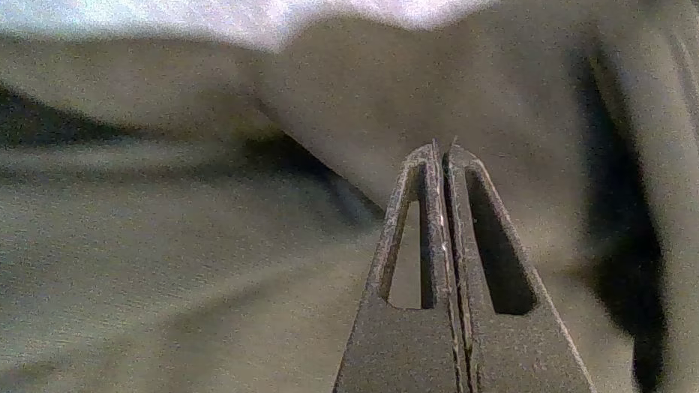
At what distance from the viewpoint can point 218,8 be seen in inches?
7.10

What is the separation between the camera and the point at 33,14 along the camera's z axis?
153mm

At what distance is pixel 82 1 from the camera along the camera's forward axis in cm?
15.8

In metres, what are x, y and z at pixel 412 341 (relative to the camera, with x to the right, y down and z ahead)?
(0.010, 0.022, 0.075)

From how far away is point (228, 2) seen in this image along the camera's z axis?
18.1 cm

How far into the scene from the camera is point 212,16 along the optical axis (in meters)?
0.179

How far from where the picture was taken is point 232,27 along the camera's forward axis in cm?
18.4

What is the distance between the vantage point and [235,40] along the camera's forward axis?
0.604ft

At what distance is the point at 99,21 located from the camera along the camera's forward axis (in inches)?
6.41

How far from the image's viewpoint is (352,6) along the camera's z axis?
20.8 cm
